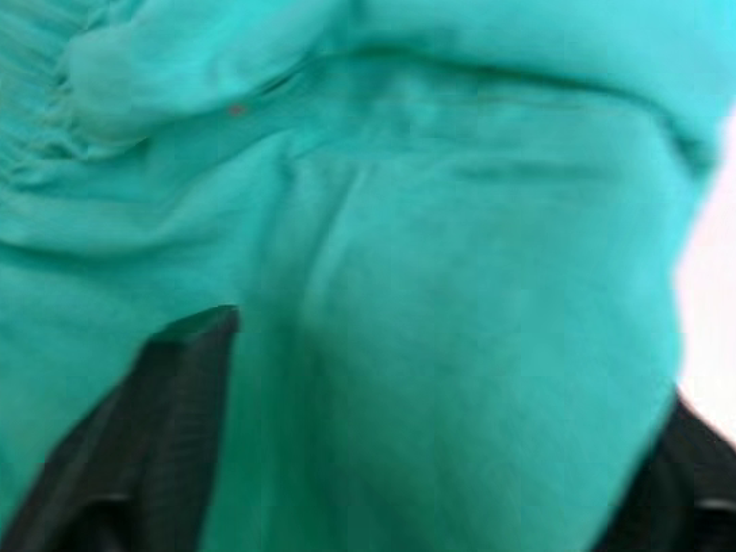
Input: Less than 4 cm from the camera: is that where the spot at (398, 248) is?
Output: No.
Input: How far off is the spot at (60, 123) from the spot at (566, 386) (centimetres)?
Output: 10.4
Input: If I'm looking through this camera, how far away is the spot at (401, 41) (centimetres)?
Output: 9.1
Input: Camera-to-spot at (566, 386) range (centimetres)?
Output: 6.6
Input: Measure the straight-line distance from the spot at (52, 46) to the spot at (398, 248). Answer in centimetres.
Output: 8.4
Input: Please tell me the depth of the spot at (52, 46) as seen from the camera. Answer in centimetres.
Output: 10.4
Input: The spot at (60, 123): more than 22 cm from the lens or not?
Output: No.
